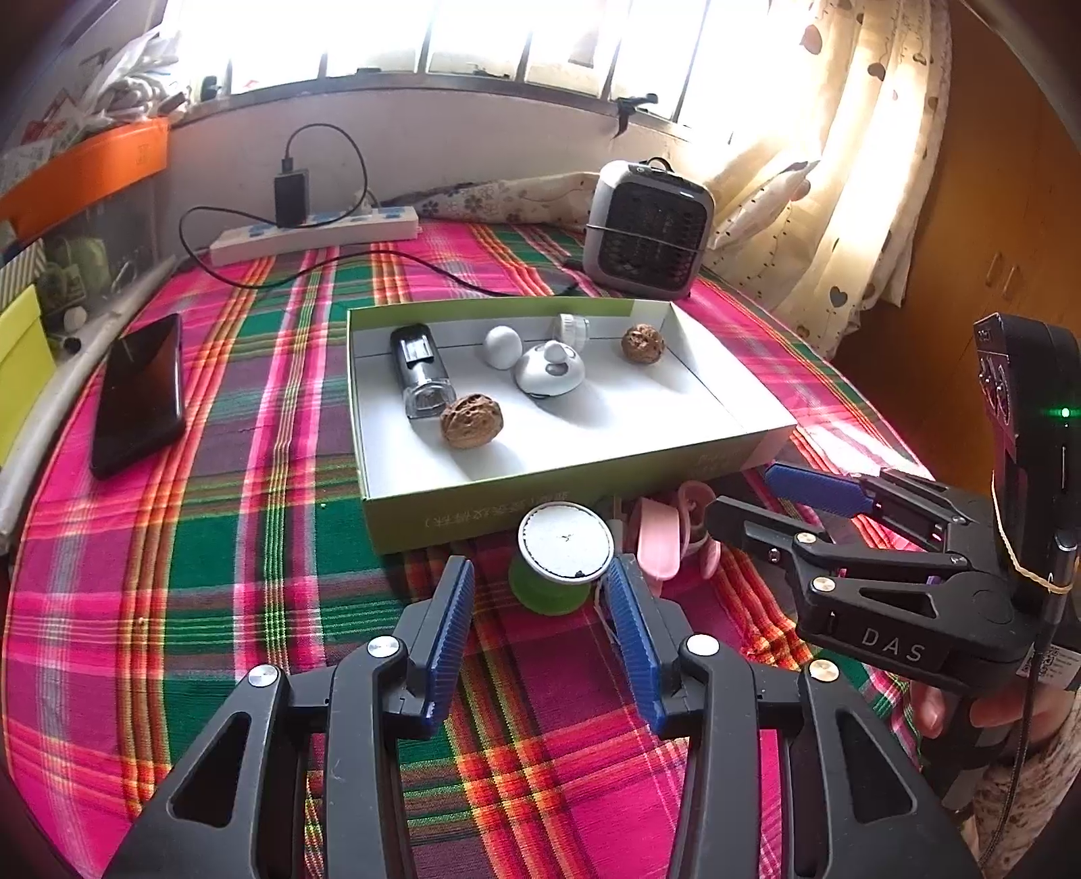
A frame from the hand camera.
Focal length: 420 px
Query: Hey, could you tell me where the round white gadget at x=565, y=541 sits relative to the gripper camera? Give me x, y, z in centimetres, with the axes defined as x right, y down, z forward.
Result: (0.9, 2.8, 14.1)
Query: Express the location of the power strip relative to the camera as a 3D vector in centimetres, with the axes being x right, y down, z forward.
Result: (-17.3, -26.3, 38.8)
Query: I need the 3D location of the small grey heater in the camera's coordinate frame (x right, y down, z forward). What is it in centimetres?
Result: (10.3, -22.2, 33.4)
